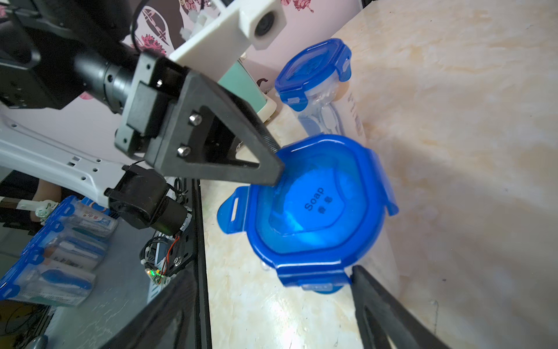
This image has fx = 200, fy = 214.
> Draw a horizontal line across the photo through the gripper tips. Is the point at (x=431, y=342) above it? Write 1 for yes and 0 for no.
0
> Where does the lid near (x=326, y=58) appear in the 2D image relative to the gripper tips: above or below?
above
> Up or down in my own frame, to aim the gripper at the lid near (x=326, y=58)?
up
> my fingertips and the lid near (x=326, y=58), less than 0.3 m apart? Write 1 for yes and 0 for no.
1
